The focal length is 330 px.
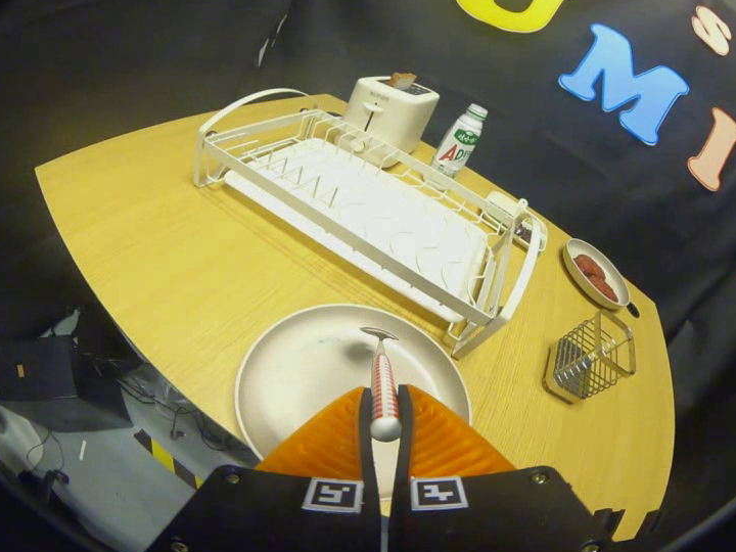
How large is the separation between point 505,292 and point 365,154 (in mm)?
323

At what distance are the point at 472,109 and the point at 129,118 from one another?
645mm

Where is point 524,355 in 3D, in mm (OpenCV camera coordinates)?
(183, 110, 355)

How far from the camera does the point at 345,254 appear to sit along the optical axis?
35.1 cm

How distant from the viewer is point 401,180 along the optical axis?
541 millimetres

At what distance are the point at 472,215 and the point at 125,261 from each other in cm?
47.8

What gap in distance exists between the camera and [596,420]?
0.308 metres

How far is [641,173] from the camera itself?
2.209 feet

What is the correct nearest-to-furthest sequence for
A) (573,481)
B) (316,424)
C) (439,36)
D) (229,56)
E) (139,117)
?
(316,424) < (573,481) < (139,117) < (229,56) < (439,36)

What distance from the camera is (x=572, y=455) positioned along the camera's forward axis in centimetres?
26.2

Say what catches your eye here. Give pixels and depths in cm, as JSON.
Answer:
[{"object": "spoon", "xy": [382, 386], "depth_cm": 14.2}, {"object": "plate", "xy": [301, 369], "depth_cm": 25.1}]

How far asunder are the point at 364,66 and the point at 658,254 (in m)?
1.135

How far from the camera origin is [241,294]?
28.3 cm

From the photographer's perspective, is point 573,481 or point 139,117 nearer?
point 573,481

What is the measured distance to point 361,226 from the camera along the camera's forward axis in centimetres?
39.2

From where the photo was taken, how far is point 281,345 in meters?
0.253

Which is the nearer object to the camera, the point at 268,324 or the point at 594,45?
the point at 268,324

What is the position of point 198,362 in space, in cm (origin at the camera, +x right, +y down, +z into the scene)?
(-12.8, 7.5, 22.3)
